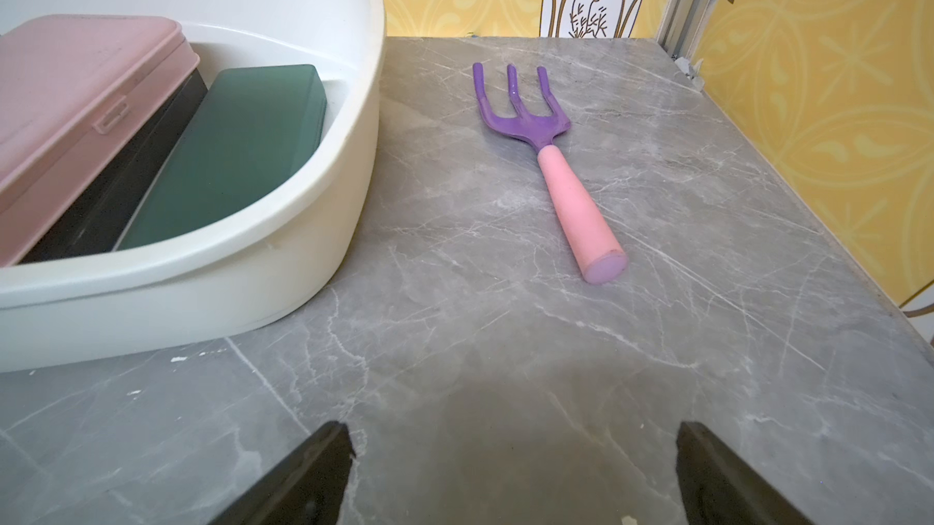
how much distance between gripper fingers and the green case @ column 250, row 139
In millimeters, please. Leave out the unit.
228

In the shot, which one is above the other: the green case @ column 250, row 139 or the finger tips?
the green case @ column 250, row 139

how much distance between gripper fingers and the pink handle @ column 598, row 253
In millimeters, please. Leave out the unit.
117

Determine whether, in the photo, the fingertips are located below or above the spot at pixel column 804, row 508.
above

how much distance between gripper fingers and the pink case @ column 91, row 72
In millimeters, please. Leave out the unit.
290

